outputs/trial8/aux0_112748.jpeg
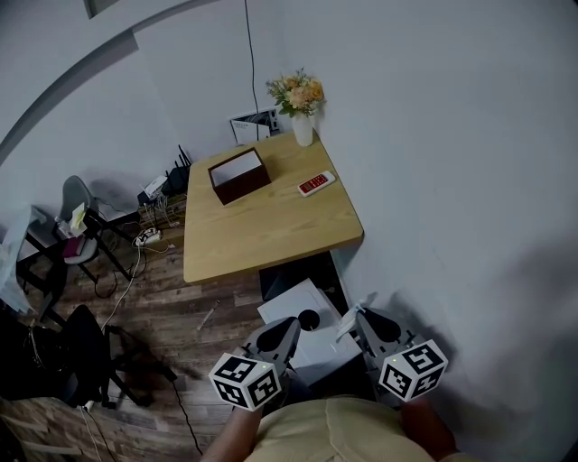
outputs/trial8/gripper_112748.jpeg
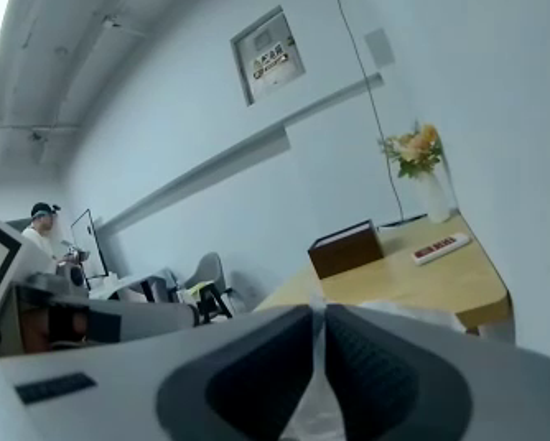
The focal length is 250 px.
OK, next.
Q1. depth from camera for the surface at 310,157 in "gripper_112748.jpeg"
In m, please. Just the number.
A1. 1.45

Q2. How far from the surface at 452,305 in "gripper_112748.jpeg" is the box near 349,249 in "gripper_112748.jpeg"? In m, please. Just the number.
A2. 0.37

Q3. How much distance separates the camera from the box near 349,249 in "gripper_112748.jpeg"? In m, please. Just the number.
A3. 0.68

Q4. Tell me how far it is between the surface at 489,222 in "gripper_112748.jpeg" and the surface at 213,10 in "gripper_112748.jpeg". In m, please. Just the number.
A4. 2.27

